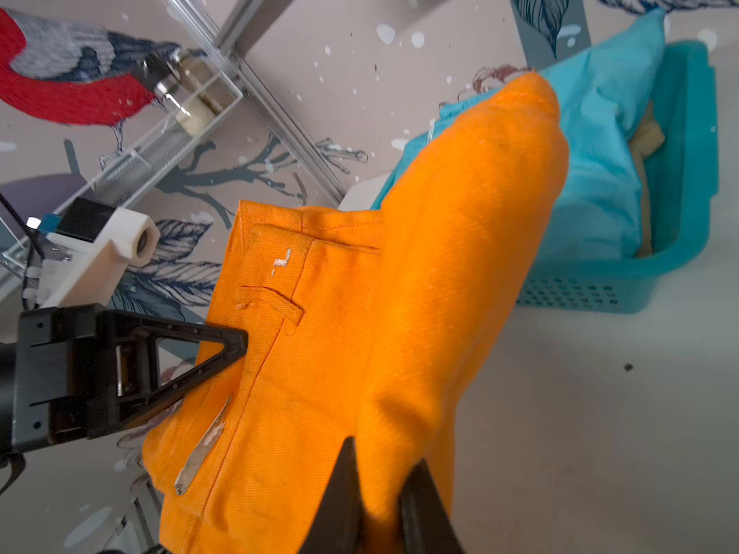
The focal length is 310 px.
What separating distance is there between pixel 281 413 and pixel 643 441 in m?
0.255

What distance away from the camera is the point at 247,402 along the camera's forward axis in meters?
0.210

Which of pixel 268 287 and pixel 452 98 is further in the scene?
pixel 452 98

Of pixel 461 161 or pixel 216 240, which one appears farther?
pixel 216 240

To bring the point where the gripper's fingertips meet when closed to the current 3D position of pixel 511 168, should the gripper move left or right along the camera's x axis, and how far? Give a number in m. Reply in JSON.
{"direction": "right", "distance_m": 0.038}

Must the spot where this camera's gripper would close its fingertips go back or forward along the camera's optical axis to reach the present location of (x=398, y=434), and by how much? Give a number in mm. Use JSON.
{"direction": "back", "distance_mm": 27}

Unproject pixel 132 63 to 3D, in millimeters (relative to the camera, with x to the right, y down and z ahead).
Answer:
(-460, -388, 607)

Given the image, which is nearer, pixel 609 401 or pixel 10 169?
pixel 609 401

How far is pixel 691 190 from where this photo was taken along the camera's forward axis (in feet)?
0.695

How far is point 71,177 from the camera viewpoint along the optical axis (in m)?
0.557

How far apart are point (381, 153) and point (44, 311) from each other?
69.5 centimetres

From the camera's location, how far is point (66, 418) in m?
0.167

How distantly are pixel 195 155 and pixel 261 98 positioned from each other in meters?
0.205

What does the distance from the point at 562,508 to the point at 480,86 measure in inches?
22.95

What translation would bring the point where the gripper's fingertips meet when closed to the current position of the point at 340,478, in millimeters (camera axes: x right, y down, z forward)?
(-10, -4, -20)

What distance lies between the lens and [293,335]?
0.211 meters

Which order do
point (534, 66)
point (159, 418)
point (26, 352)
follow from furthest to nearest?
point (534, 66)
point (159, 418)
point (26, 352)

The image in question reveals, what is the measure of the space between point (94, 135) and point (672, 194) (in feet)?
2.735

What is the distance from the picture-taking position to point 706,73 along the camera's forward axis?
0.255 meters

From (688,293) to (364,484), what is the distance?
0.329 metres

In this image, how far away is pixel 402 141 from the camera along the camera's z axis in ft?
2.329

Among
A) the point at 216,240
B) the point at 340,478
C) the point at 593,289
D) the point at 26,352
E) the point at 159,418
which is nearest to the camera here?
the point at 340,478

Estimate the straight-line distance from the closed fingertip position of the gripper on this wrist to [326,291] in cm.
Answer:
12.8

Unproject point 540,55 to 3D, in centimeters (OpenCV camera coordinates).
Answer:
(26.8, -32.5, 47.9)

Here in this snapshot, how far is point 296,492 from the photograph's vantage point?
0.584ft

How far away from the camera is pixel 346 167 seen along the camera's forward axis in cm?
84.0

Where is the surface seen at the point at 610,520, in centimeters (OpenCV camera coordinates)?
(16.3, 15.4, 20.8)
